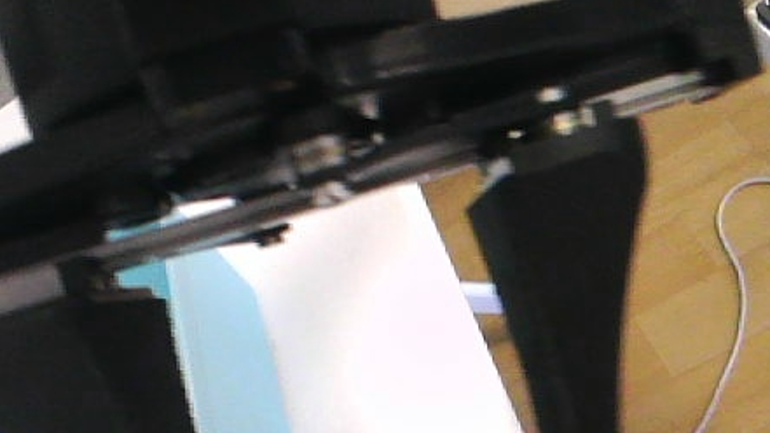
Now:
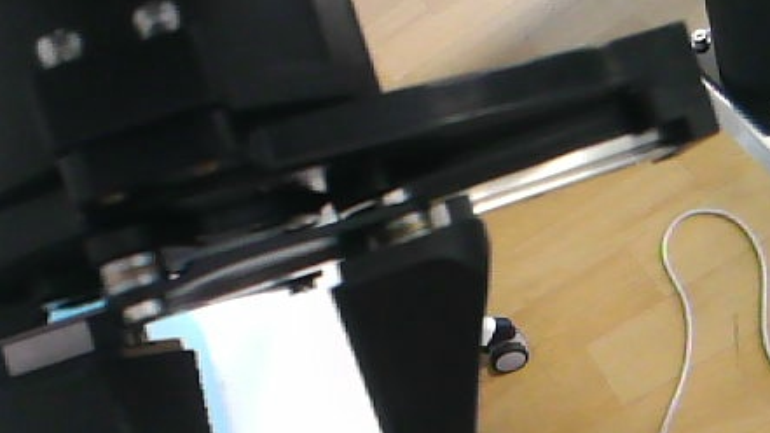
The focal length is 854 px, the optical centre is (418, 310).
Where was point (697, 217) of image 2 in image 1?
[755, 186]
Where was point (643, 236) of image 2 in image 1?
[697, 205]
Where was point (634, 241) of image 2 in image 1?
[688, 211]
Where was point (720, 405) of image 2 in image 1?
out of view
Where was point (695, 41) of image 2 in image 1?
out of view
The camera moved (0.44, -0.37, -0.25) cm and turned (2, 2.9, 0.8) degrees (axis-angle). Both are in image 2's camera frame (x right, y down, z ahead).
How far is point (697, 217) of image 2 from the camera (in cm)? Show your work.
Same point in image 1: (755, 186)
Lens distortion: small
Without the rotation = (755, 186) rotated by (-2, -2.9, -0.8) degrees = (703, 214)
Shift in x = 703 - 697 = 6 px, too small to triangulate
Estimated depth ≈ 113.0 cm
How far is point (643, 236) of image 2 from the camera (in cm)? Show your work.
Same point in image 1: (697, 205)
Lens distortion: small
Without the rotation = (697, 205) rotated by (-2, -2.9, -0.8) degrees = (648, 233)
Shift in x = 648 - 643 = 5 px, too small to triangulate
Estimated depth ≈ 113.1 cm
